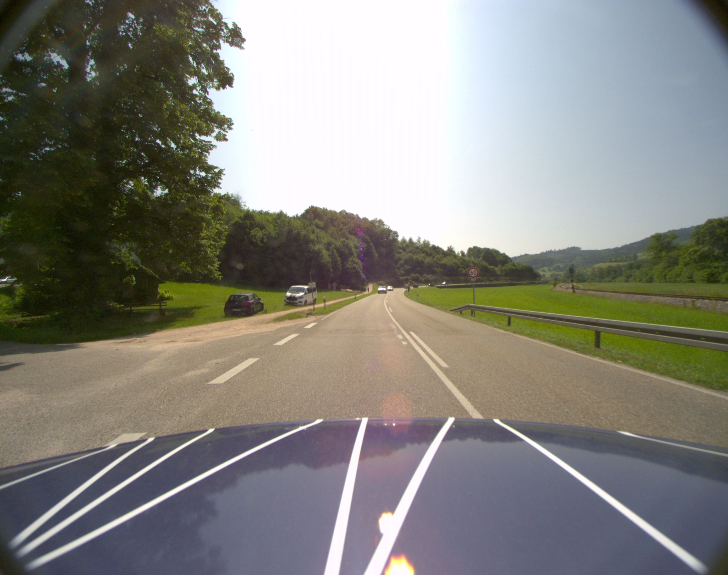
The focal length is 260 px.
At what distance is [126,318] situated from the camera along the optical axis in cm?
1433

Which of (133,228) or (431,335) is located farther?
(133,228)

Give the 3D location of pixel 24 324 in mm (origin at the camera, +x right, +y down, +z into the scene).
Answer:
(-19688, 1990, 14739)

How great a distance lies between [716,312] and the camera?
1637cm

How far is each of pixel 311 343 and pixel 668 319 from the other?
18741mm

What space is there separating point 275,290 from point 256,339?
4035 cm

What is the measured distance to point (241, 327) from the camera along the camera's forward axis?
1224cm

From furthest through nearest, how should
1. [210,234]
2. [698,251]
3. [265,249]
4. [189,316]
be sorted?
[698,251] > [265,249] > [210,234] > [189,316]

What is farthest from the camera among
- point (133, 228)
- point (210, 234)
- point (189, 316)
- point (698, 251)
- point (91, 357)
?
point (698, 251)

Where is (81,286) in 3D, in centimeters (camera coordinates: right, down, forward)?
(-1525, -21, 1371)

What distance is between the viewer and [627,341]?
17.6ft

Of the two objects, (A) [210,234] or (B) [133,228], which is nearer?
(B) [133,228]

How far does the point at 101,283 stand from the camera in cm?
1471

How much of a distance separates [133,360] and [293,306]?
17.1m

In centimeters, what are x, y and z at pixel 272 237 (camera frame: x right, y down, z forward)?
(-1868, -1062, 5109)

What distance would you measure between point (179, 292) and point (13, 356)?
2771 cm

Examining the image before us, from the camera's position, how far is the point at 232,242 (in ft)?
180

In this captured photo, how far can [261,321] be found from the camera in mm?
14408

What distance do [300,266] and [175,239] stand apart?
36689mm

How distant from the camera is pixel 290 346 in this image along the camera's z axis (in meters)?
7.67

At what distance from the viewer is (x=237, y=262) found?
54941mm

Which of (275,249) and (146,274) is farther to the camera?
(275,249)

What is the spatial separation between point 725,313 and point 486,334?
19.0 metres
